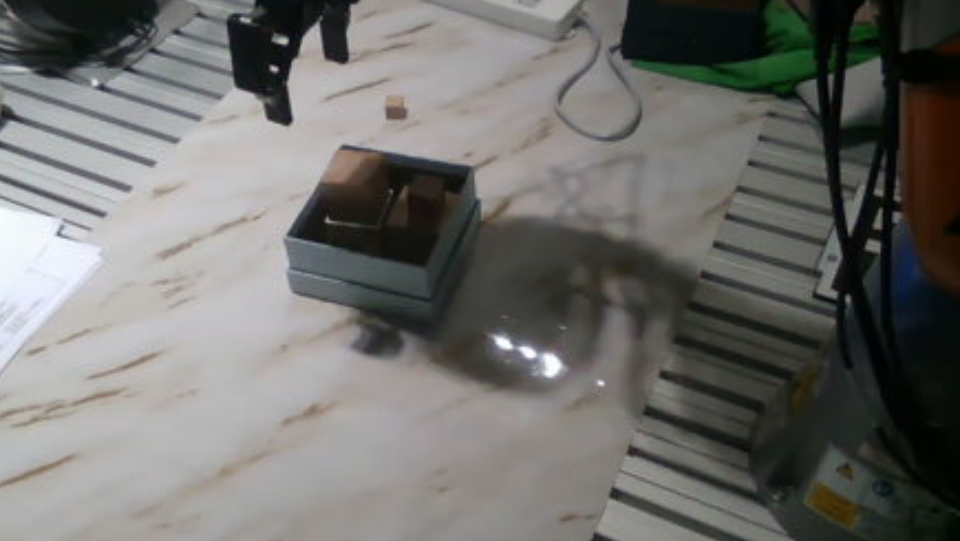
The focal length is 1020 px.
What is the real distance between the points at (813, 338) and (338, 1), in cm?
44.7
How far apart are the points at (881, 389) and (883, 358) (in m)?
0.021
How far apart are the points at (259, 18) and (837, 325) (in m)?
0.467
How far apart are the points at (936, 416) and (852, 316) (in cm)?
8.4
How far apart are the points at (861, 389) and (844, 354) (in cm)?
2.7
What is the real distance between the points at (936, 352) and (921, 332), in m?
0.016
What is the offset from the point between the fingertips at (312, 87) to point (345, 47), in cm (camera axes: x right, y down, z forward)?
2.6, -3.6, 1.1
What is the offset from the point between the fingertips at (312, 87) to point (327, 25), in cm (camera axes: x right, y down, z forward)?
1.3, -5.2, 0.3
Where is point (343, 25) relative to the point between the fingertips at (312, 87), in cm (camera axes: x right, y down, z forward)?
2.6, -5.0, -0.3
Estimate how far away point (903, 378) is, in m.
0.672
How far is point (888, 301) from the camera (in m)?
0.687
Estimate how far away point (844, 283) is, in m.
0.718
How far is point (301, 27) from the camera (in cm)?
76.9
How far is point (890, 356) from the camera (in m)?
0.677
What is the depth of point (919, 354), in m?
0.669
